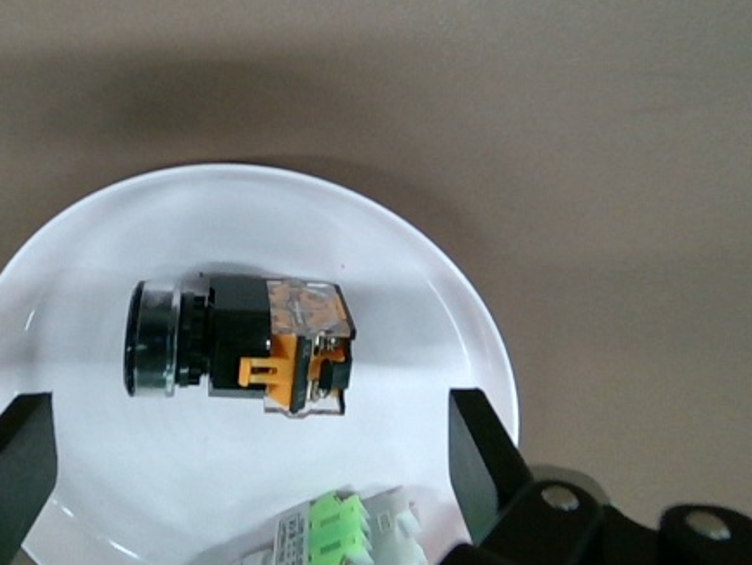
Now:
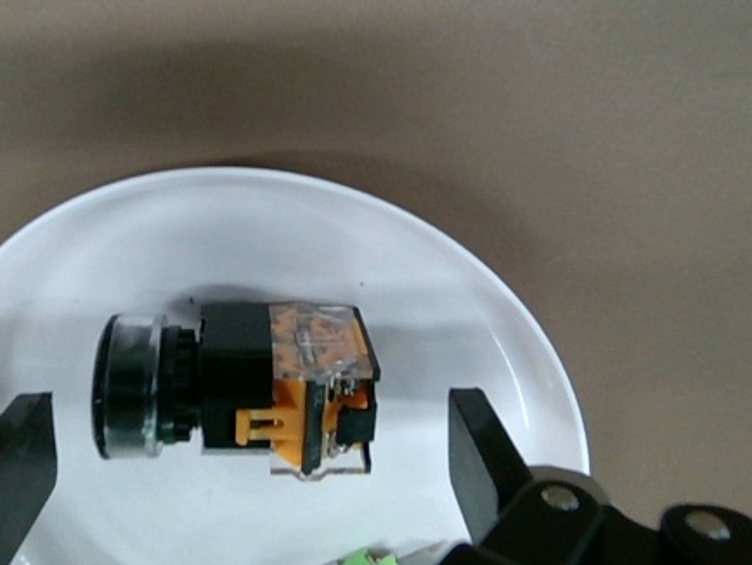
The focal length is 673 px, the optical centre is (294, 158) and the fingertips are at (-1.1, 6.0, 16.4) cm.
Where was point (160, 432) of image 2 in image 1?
[177, 375]
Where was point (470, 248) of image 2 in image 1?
[434, 241]
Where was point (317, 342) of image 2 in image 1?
[306, 309]
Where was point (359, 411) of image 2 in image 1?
[338, 363]
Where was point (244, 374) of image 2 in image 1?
[247, 329]
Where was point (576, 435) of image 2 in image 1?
[510, 394]
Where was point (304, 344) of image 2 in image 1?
[295, 309]
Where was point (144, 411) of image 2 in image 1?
[166, 357]
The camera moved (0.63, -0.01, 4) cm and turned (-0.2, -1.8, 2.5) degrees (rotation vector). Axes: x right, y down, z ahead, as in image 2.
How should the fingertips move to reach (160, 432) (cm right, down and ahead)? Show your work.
Match in image 1: (177, 375)
Lens distortion: small
With the camera's turn undone = (177, 375) rotated by (0.2, 1.8, -2.5) degrees = (208, 376)
Parallax in y = 376 - 432 = -56 px
Pixels from centre = 376 - 158 = 218 px
Depth = (focal length * move down - pixels from centre * move ahead) / parallax = (673 * (-0.01) - 218 * 4) / (-56) = (-6.73 - 872) / (-56) = -878.73 / (-56) = 15.7 cm
Right of the camera = (x - centre x) * depth / focal length = (160 - 294) * 15.7 / 673 = -3.1 cm
Down from the camera = (y - centre y) * depth / focal length = (432 - 158) * 15.7 / 673 = 6.4 cm
From the fingertips = (right, down, depth) - fingertips = (-3.1, 6.4, 15.7) - (-1.1, 6.0, 16.4) = (-2.0, 0.4, -0.7) cm
Between the fingers? maybe
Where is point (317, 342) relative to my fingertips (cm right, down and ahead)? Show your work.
Match in image 1: (306, 309)
Lens distortion: small
With the camera's turn undone = (306, 309) rotated by (0.2, 1.8, -2.5) degrees = (334, 306)
Parallax in y = 306 - 342 = -36 px
Pixels from centre = 306 - 158 = 148 px
Depth = (focal length * move down - pixels from centre * move ahead) / parallax = (673 * (-0.01) - 148 * 4) / (-36) = (-6.73 - 592) / (-36) = -598.73 / (-36) = 16.6 cm
Right of the camera = (x - centre x) * depth / focal length = (317 - 294) * 16.6 / 673 = 0.6 cm
Down from the camera = (y - centre y) * depth / focal length = (342 - 158) * 16.6 / 673 = 4.5 cm
From the fingertips = (right, down, depth) - fingertips = (0.6, 4.5, 16.6) - (-1.1, 6.0, 16.4) = (1.7, -1.5, 0.2) cm
Between the fingers? maybe
